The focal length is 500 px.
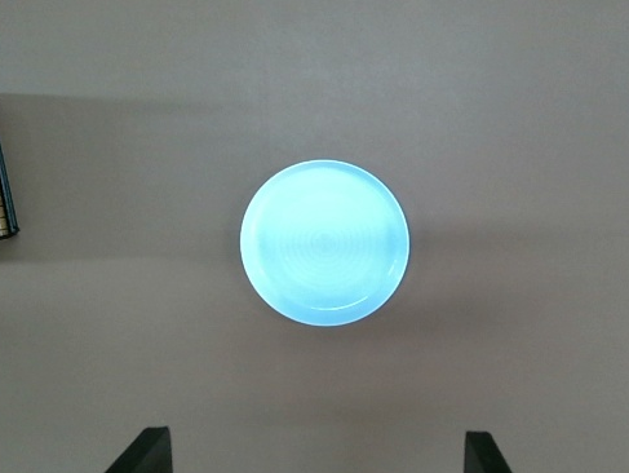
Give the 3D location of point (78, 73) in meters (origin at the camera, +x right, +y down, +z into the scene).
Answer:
(-0.251, -0.174, 0.563)

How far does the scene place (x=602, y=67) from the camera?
0.50 m

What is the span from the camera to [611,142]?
514 millimetres

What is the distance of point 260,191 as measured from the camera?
1.824ft

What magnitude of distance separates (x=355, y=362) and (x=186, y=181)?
28.5cm

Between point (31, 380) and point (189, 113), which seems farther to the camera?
point (31, 380)

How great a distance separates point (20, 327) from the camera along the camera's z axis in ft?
2.05

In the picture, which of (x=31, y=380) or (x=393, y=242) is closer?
(x=393, y=242)

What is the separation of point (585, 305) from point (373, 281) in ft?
0.81

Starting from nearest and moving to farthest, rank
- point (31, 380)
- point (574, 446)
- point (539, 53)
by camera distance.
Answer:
1. point (539, 53)
2. point (574, 446)
3. point (31, 380)

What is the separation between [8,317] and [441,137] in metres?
0.55

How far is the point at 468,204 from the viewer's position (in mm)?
542

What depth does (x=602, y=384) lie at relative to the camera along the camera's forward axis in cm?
56.0

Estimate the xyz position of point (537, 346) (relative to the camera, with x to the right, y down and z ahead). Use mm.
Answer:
(263, 130, 560)

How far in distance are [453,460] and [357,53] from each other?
1.616ft

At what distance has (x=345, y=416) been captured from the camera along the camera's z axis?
0.60 metres

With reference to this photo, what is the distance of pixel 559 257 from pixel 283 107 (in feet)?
1.14

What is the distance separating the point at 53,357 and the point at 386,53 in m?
0.53

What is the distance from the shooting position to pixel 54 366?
62.8 centimetres

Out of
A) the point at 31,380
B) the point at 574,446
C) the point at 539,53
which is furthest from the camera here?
the point at 31,380

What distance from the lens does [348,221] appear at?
55.8cm

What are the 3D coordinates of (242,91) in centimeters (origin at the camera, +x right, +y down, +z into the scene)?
(-7.6, -15.4, 54.8)

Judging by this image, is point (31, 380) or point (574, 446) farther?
point (31, 380)
